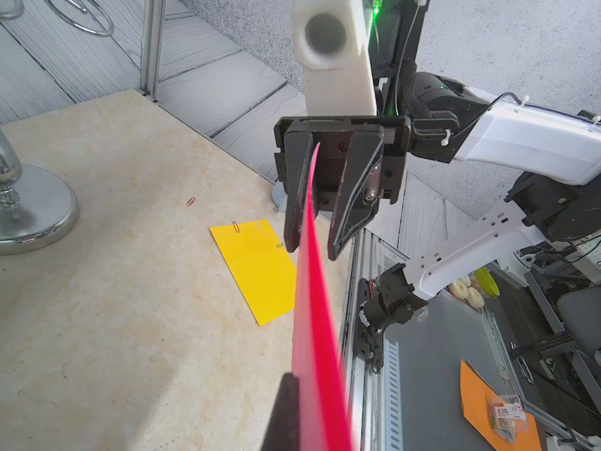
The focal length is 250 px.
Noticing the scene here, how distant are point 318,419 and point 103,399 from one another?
0.34m

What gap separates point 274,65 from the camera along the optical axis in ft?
2.07

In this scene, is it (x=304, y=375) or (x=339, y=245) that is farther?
(x=339, y=245)

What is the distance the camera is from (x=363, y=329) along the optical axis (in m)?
0.54

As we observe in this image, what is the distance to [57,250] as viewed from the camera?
34.0 centimetres

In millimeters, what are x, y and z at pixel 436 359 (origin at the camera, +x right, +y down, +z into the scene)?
(326, 303, 606)

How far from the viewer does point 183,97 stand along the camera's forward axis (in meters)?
0.71

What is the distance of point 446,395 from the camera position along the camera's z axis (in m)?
0.55

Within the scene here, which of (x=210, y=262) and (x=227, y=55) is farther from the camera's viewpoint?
(x=227, y=55)

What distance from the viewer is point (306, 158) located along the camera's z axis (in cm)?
16.6

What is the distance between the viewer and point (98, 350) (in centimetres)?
29.5

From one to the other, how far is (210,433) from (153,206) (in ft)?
1.18

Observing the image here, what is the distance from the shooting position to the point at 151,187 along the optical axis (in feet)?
1.60

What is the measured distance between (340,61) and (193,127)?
66.7 centimetres

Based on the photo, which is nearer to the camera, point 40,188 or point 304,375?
point 304,375

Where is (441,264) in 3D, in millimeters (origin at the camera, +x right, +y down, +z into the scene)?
(239, 63, 436)

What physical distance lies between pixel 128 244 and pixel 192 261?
10.2 centimetres
